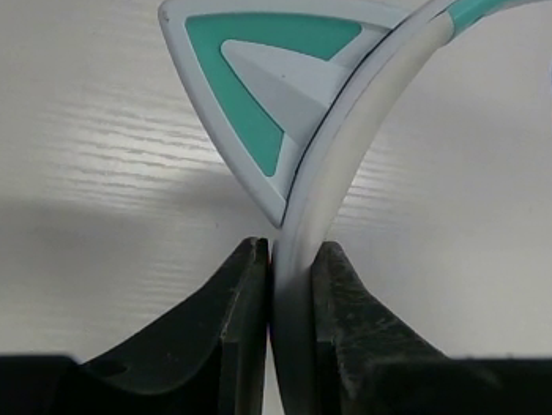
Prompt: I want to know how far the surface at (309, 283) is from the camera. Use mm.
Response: 122 millimeters

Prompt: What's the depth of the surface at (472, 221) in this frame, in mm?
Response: 310 millimeters

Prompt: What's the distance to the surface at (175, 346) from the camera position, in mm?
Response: 85 millimeters

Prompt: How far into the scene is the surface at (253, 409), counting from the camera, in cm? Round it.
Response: 11 centimeters

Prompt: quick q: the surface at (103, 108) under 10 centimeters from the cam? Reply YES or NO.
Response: NO

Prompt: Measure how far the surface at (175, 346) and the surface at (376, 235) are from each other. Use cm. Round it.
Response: 21 centimeters

